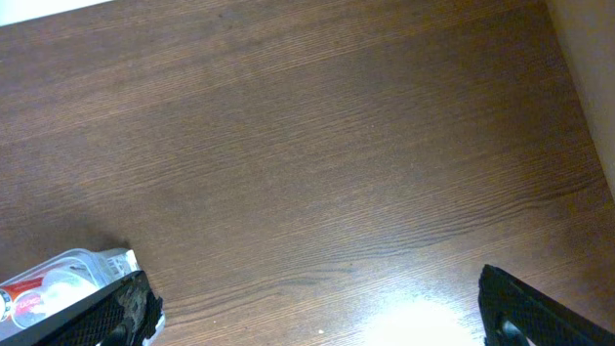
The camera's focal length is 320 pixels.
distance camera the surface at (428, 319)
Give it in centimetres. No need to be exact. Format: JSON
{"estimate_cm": 41}

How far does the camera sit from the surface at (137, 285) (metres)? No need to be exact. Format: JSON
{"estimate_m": 0.08}

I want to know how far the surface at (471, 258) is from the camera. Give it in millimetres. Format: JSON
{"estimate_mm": 417}

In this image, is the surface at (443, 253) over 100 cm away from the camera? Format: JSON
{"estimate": false}

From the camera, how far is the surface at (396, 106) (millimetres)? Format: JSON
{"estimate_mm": 424}

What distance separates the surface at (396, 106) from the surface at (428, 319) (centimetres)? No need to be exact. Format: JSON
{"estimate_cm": 28}

